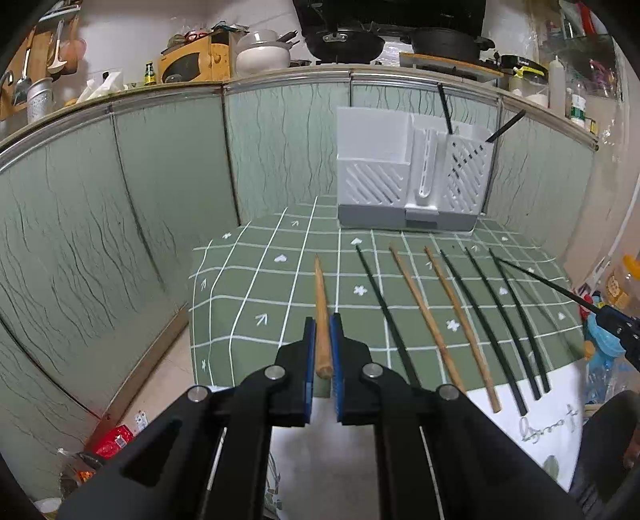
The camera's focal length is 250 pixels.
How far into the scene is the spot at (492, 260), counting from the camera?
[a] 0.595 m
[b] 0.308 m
[b]

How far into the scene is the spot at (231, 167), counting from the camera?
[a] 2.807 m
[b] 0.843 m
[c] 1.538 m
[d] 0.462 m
[b]

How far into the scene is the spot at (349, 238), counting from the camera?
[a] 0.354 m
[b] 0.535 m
[a]

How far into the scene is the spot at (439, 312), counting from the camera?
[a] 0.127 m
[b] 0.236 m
[b]

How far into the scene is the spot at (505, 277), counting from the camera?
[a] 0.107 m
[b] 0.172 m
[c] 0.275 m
[c]

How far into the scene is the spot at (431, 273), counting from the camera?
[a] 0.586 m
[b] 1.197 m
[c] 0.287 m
[c]

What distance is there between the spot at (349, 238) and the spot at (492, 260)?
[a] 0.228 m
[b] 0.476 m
[a]

